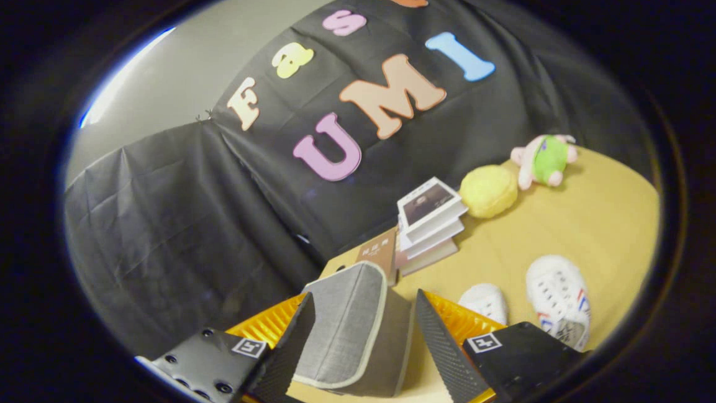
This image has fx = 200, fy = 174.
Determine whether the point at (386, 319) is located at a distance greater than 0.4 m from the camera. no
When you look at this photo, can you tell me which of the two, the point at (382, 249) or the grey woven-fabric storage box @ (352, 332), is positioned farther away from the camera that took it? the point at (382, 249)
Range to the fuzzy yellow plush ball @ (489, 190)? approximately 0.435 m
What's the distance to the point at (505, 212) from the camera position? approximately 0.440 m
Give an estimate of the distance between the grey woven-fabric storage box @ (352, 332) and the fuzzy yellow plush ball @ (489, 190). approximately 0.464 m
In this picture, how far from the camera is the point at (395, 300)? approximately 0.333 m
Tell me the distance from the viewpoint to the point at (213, 261). approximately 0.734 m
